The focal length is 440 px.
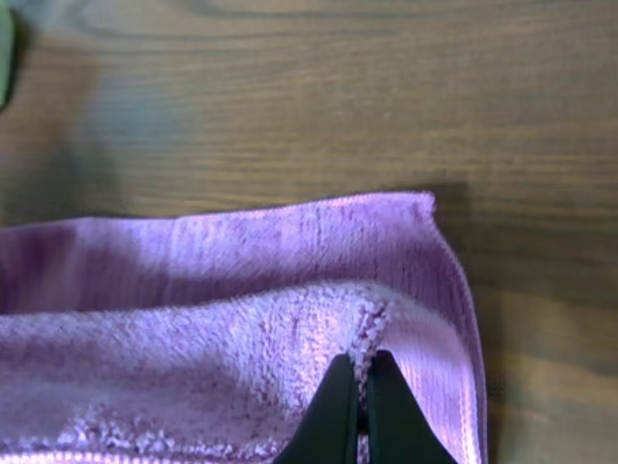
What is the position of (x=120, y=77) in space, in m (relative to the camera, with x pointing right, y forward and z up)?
(-0.133, 0.329, 0.111)

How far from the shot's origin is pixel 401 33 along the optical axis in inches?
9.50

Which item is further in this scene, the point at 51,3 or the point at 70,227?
the point at 51,3

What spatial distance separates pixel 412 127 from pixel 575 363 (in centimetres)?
13.1

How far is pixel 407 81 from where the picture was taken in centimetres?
23.1

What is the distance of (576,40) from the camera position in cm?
19.9

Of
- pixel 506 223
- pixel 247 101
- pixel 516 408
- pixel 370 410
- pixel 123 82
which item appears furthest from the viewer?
pixel 123 82

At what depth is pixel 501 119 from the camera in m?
0.204

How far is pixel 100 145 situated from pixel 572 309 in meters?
0.302

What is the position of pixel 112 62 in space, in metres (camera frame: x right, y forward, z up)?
(-0.143, 0.338, 0.125)

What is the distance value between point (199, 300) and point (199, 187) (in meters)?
0.069

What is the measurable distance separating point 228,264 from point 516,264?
143 mm

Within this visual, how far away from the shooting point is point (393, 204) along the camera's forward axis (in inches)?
8.20

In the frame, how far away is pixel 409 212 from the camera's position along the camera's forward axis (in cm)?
20.3

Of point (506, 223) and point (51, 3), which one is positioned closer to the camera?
point (506, 223)

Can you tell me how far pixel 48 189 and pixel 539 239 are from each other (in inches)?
12.42

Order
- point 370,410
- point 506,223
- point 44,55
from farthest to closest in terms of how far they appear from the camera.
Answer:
point 44,55
point 506,223
point 370,410

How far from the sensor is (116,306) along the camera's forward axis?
0.262 m

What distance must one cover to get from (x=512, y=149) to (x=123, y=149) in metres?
0.243

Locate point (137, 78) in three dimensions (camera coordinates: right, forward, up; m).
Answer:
(-0.119, 0.321, 0.108)

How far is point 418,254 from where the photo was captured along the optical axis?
0.638 ft

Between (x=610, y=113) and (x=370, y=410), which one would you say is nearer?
(x=370, y=410)

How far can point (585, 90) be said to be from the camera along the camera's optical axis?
7.49 inches
